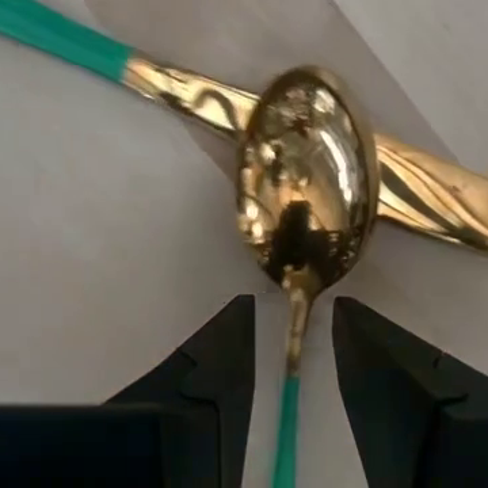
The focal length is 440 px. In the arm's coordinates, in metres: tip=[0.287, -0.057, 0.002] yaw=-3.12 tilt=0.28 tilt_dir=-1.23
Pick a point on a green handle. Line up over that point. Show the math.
Green handle: at (21, 19)
Where the gripper would land: (297, 315)
Error right in the picture ≈ -0.070 m
Error up in the picture ≈ 0.074 m
Picture right, in the arm's axes = (cos(yaw), sin(yaw)) = (cos(-3.12), sin(-3.12)) = (-1.000, -0.022)
Picture up, in the arm's axes = (-sin(yaw), cos(yaw)) = (0.022, -1.000)
Move = error right × picture right + error up × picture up = -0.070 × (-1.000, -0.022) + 0.074 × (0.022, -1.000) = (0.072, -0.072) m
Target = tip + move = (0.287, -0.057) + (0.072, -0.072) = (0.359, -0.129) m
Length of the move = √(0.072² + (-0.072)²) = 0.102 m
Lined up already (within 0.02 m)? 0.102 ≥ 0.02, so no
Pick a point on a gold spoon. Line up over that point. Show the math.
Gold spoon: at (307, 180)
Where the gripper would land: (297, 315)
Error right in the picture ≈ 0.002 m
Error up in the picture ≈ 0.033 m
Picture right, in the arm's axes = (cos(yaw), sin(yaw)) = (cos(-3.12), sin(-3.12)) = (-1.000, -0.022)
Picture up, in the arm's axes = (-sin(yaw), cos(yaw)) = (0.022, -1.000)
Move = error right × picture right + error up × picture up = 0.002 × (-1.000, -0.022) + 0.033 × (0.022, -1.000) = (-0.001, -0.033) m
Target = tip + move = (0.287, -0.057) + (-0.001, -0.033) = (0.286, -0.090) m
Length of the move = √((-0.001)² + (-0.033)²) = 0.033 m
Lined up already (within 0.02 m)? 0.033 ≥ 0.02, so no
